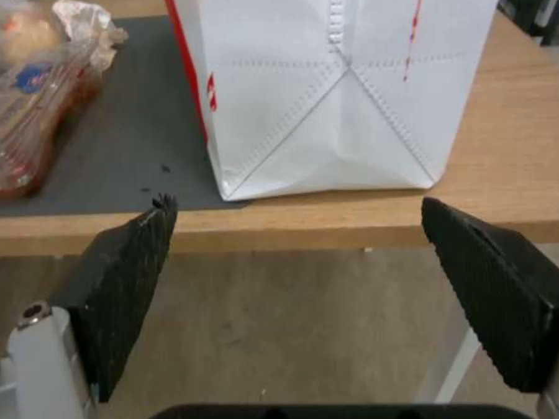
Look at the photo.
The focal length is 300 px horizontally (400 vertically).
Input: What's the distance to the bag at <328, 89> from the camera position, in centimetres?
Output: 22.0 centimeters.
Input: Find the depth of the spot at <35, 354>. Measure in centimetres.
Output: 6.4 centimeters.
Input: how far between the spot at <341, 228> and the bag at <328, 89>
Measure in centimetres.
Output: 9.0 centimeters.
